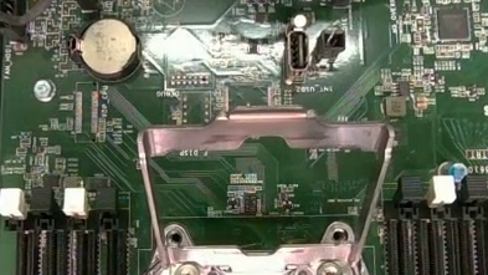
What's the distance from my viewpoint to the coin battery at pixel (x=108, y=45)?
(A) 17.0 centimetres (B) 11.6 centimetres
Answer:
A
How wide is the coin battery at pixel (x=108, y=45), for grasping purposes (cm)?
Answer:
2.2 centimetres.
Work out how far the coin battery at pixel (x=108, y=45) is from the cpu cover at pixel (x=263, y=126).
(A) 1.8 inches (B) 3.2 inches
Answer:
B
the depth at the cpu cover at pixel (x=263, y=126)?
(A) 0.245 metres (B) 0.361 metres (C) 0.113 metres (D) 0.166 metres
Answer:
C
